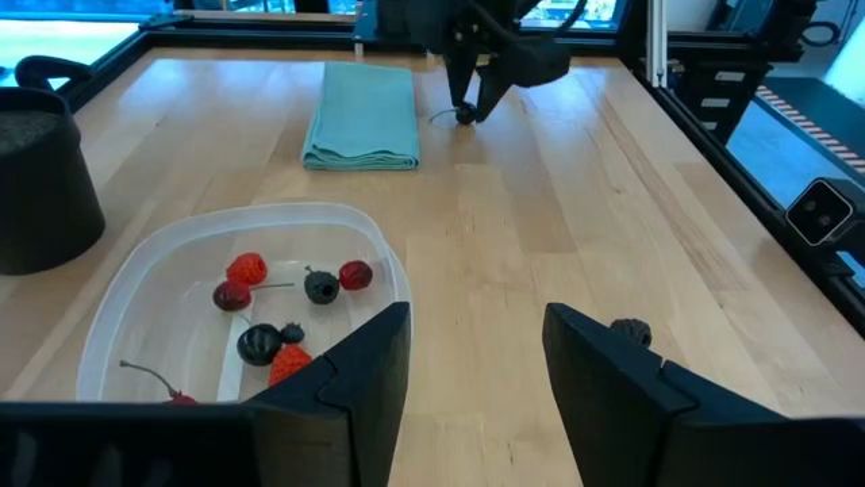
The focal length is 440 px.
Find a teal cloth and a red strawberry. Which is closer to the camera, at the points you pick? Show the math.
Teal cloth: pixel (361, 135), depth ≈ 44.7 cm
Red strawberry: pixel (248, 269), depth ≈ 30.6 cm
Depths: 30.6 < 44.7
Closer: red strawberry
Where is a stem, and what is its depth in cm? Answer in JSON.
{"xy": [125, 364], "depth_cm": 26.0}
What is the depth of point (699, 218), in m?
0.404
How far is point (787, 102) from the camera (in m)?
2.647
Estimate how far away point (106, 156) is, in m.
0.430
